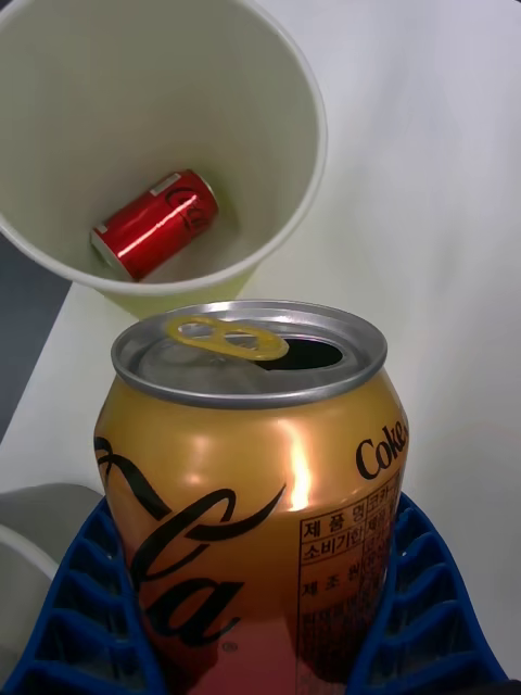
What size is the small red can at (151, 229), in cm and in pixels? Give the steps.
Physical span ≈ 12.5 cm
Endpoints: (106, 262), (209, 188)
Apparent span = √((209 − 106)² + (262 − 188)²) = 127 px
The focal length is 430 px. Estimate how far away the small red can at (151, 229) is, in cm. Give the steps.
Distance = focal length × physical span ÷ apparent span = 430 × 12.5 ÷ 127 = 42.3 cm
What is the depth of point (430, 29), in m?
0.568
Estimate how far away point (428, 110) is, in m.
0.547
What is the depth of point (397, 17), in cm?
56.4
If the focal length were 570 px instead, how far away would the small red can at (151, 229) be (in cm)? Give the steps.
Distance = focal length × physical span ÷ apparent span = 570 × 12.5 ÷ 127 = 56.1 cm
